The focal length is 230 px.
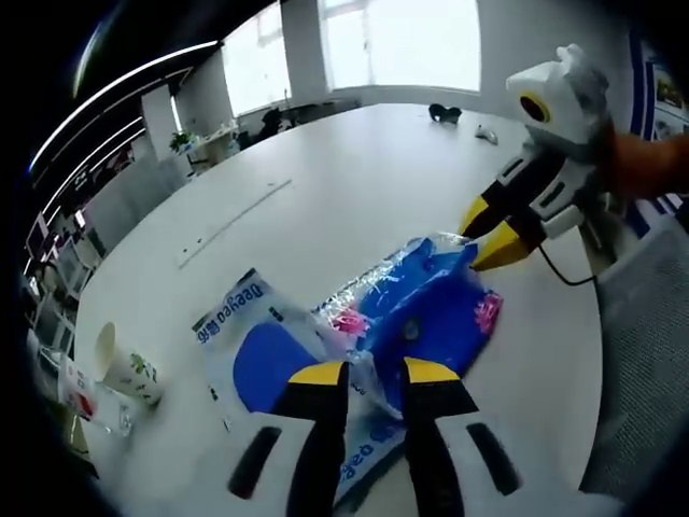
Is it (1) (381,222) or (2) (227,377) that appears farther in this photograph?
(1) (381,222)

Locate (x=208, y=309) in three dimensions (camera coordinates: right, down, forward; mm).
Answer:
(-189, 52, 220)

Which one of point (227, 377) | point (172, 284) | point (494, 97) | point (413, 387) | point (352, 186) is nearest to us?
point (413, 387)

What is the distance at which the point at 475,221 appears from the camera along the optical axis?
0.583 ft

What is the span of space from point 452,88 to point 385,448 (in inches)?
95.55

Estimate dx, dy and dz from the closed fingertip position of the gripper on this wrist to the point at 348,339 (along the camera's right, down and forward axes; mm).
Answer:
(-10, -2, 19)

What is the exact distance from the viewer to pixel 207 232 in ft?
1.133

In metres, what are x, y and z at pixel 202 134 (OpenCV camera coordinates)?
(-3.830, -3.065, 3.609)

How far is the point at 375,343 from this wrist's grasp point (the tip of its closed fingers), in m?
0.015

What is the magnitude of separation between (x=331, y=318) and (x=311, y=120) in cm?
267.2

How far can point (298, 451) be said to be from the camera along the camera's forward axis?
4.4 cm

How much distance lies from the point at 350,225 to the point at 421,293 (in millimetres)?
175

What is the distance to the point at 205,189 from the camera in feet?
1.768

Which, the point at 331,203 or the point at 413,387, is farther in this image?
the point at 331,203

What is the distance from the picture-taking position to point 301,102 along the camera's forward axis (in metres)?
2.338

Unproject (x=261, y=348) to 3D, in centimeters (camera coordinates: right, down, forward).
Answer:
(-9.2, 7.2, 17.4)

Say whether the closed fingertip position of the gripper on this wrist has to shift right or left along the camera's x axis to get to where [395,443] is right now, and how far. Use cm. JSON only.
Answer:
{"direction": "right", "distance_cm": 2.0}

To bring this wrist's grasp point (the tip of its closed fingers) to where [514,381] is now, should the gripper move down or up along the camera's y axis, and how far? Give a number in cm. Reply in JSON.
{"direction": "down", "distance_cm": 4.4}

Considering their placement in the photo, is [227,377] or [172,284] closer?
[227,377]

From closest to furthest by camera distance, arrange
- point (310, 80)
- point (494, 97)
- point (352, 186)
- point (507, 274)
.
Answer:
point (507, 274)
point (352, 186)
point (494, 97)
point (310, 80)

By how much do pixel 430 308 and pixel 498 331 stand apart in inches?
3.16

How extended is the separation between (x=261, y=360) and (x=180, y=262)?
275mm

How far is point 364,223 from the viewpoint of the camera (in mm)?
303

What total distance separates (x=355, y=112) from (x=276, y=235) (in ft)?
4.179

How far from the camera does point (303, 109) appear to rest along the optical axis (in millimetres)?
2102

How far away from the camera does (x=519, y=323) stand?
0.176m

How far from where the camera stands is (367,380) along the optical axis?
0.118 metres
